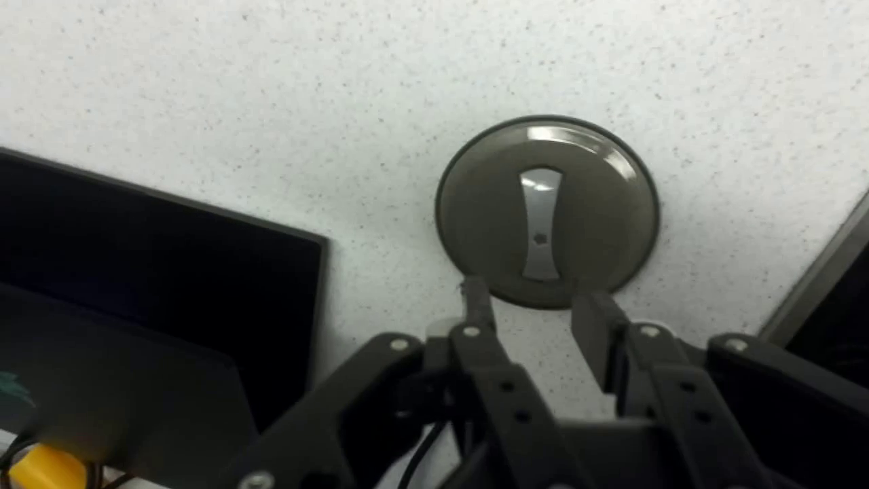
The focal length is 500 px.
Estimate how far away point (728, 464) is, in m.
0.075
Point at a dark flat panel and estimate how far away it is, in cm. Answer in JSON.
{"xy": [271, 272], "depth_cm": 29.7}
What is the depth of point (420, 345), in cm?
12.4
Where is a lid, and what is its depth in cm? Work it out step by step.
Location: (604, 210)
Endpoints: (435, 212), (658, 212)
Size in the image = 658 − 435 = 223 px
Real size ≈ 11.7 cm
Depth = focal length × real size ÷ size in the image = 500 × 11.7 ÷ 223 = 26.2 cm
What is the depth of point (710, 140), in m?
0.238
